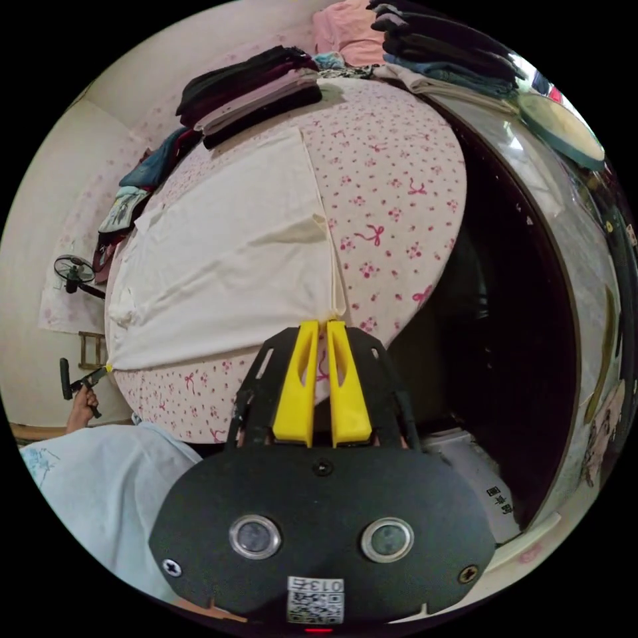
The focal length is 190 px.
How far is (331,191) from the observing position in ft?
0.64

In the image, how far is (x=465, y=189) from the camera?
149 millimetres

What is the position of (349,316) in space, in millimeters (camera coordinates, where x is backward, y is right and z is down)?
(-171, 26, -8)

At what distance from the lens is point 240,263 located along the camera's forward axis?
0.21 metres

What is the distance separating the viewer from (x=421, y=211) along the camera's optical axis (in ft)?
0.53

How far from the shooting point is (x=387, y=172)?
0.18 m

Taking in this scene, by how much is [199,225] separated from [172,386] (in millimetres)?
275

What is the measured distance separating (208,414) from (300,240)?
248mm

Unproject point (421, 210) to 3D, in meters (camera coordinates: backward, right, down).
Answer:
(-0.162, 0.108, -0.124)

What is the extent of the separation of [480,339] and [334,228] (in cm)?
55.6

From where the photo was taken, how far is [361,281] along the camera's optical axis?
0.563 feet

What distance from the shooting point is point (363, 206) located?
18.1cm

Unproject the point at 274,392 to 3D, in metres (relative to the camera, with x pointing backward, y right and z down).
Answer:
(-0.073, -0.020, 0.028)

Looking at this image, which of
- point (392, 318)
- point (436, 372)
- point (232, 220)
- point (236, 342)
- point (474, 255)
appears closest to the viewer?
point (392, 318)

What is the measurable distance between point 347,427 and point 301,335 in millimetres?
58

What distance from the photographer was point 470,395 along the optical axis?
1.628 feet

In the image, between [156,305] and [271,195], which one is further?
[156,305]

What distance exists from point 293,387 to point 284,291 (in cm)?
13.5

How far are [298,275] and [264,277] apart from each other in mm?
41

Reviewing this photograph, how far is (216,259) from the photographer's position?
22.8 cm

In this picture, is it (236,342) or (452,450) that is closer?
(236,342)

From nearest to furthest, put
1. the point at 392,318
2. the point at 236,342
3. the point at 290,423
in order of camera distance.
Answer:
the point at 290,423 < the point at 392,318 < the point at 236,342
